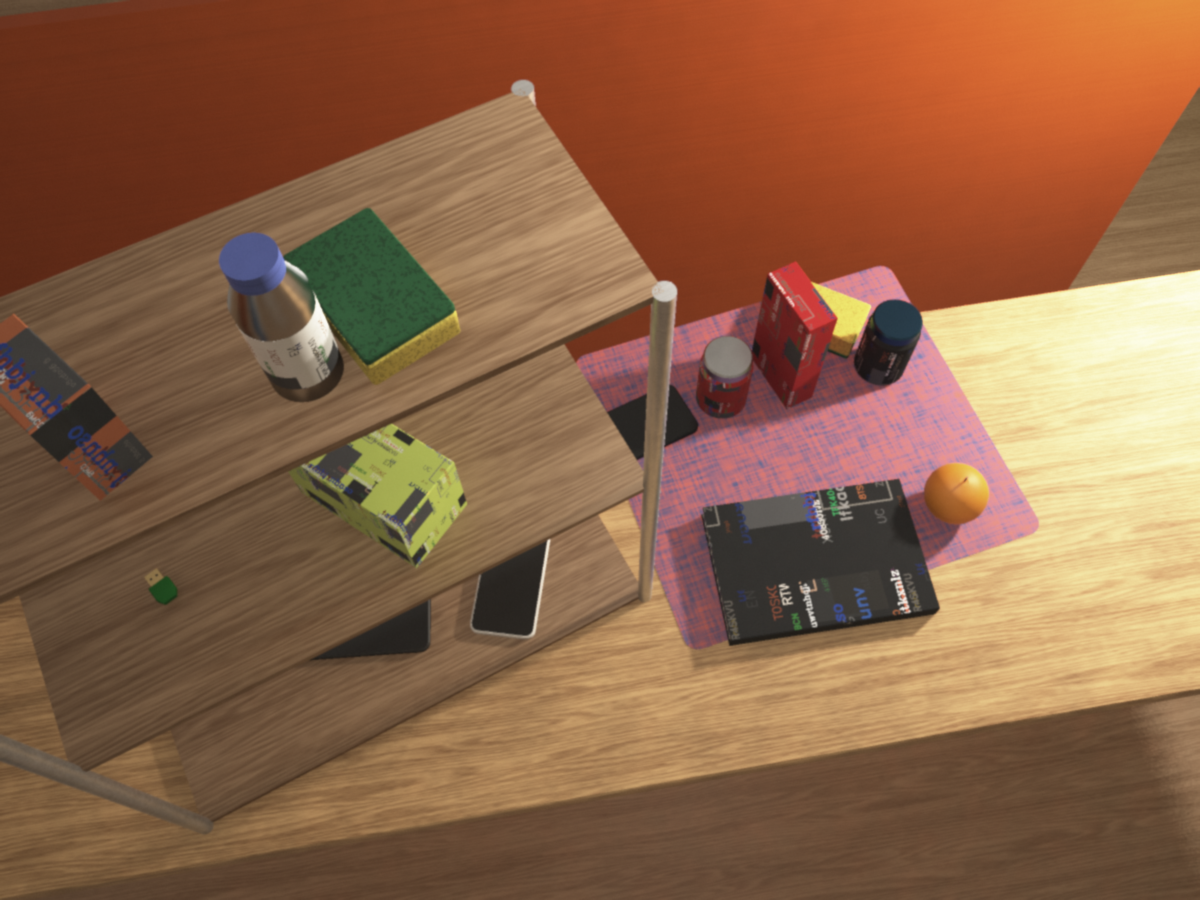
Input: How far back from the lens is the box @ 64,412 (centimetres)?
Output: Estimated at 52.4cm.
Input: What's the distance to the bottle @ 280,319 from the camera position (centimetres)?
Output: It's roughly 54.4cm from the lens.
Input: Between the spot at pixel 881,612 and the sponge @ 375,295, how far is it (centimetres)?
Output: Best guess: 71.5cm.
Input: Quick one: the spot at pixel 108,853 nearer the lens than the sponge @ 375,295? True or false?
Output: False.
Input: Does the spot at pixel 881,612 appear deeper in the image than the spot at pixel 1039,310? True or false?
Output: False.
